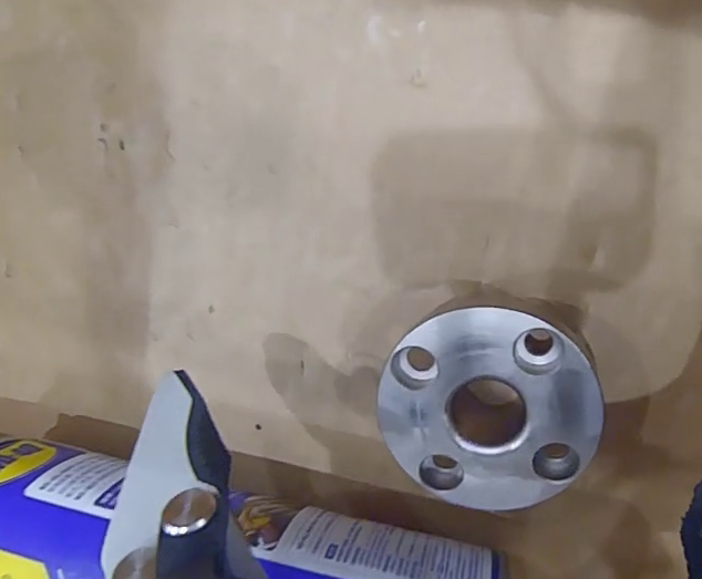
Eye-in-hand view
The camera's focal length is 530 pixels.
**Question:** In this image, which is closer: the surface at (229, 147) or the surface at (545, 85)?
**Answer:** the surface at (545, 85)

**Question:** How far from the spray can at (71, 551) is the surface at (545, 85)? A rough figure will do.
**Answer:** 16 centimetres

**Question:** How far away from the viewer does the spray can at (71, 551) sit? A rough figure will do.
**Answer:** 14 centimetres

